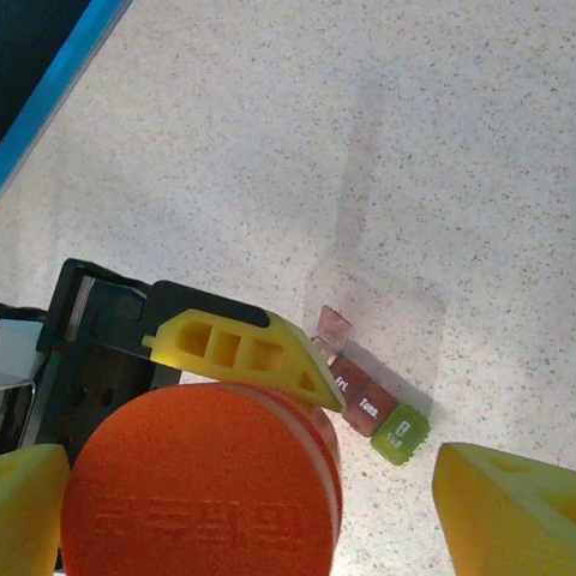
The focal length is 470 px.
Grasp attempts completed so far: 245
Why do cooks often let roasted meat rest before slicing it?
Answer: Resting helps the meat hold on to more of its juices when it is cut.
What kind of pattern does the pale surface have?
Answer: Small scattered speckles
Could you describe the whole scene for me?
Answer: The camera looks down at a pale speckled surface, with a big round orange lid and yellow gripper pieces close to the lens. A small organizer with reddish and green sections marked with days lies beyond them. Black hardware sits at the left, and a dark area with a blue edge fills the upper left corner.
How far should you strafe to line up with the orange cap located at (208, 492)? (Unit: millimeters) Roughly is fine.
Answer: 7 mm to the left.
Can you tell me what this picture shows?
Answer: A close-up view from above shows a round orange lid among yellow gripper parts, with a small pill organizer on a speckled surface.
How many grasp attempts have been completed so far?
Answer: 245 grasp attempts
